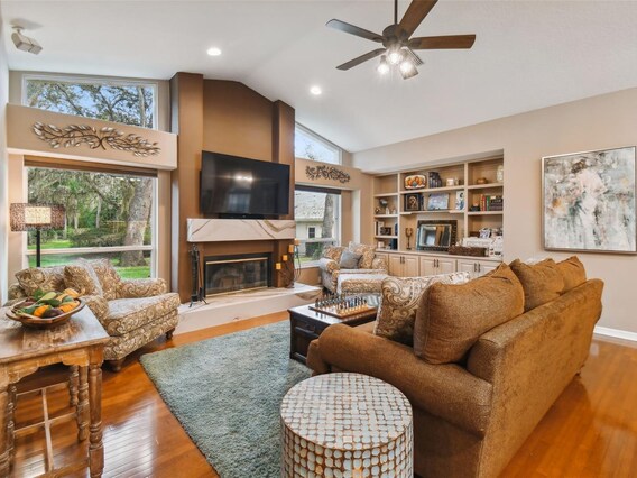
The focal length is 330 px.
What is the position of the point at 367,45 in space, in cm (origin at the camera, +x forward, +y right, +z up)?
(377, 57, 223)

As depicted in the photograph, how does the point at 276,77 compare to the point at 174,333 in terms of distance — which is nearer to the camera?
the point at 174,333

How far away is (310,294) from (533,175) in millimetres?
3641

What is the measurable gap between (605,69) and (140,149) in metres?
5.33

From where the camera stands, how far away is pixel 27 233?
379 cm

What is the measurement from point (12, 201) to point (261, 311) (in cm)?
306

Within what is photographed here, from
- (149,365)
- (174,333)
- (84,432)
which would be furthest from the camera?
(174,333)

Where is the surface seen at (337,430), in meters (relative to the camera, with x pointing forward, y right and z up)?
(1.26, 0.07, -0.73)

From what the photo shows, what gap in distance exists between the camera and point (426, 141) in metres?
5.50

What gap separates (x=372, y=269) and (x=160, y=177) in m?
3.58

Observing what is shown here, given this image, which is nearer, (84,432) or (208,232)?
(84,432)

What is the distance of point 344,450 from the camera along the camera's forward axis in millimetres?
1174

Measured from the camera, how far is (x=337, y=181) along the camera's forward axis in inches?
246

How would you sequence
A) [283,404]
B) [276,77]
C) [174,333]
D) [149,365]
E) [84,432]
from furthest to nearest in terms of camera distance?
[276,77] → [174,333] → [149,365] → [84,432] → [283,404]

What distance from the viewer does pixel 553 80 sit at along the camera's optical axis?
12.1 feet

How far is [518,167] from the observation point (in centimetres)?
443

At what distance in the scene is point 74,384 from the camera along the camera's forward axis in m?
2.38

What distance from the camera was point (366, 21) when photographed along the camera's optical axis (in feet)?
11.6

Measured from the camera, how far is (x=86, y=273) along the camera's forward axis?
10.3ft

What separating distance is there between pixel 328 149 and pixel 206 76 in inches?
103

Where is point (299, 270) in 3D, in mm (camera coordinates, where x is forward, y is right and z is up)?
(6055, -329, -586)

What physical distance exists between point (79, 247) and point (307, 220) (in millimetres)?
3513
